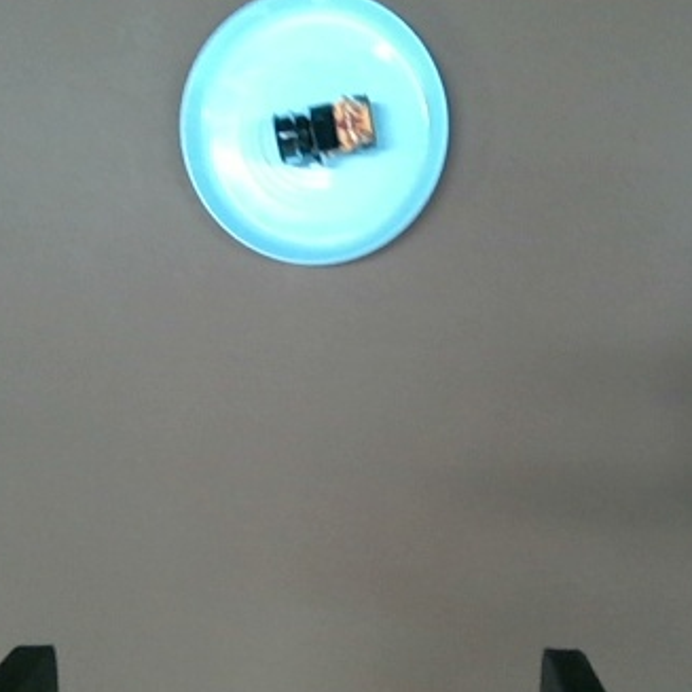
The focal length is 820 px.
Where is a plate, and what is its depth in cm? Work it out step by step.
Location: (305, 47)
Edges: (180, 125), (447, 125)
Span in the image = 447 - 180 = 267 px
True span ≈ 18.6 cm
Distance from the camera = focal length × true span / span in the image = 820 × 18.6 / 267 = 57.1 cm
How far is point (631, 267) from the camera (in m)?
0.579
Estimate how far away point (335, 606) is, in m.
0.639
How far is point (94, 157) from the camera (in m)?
0.597
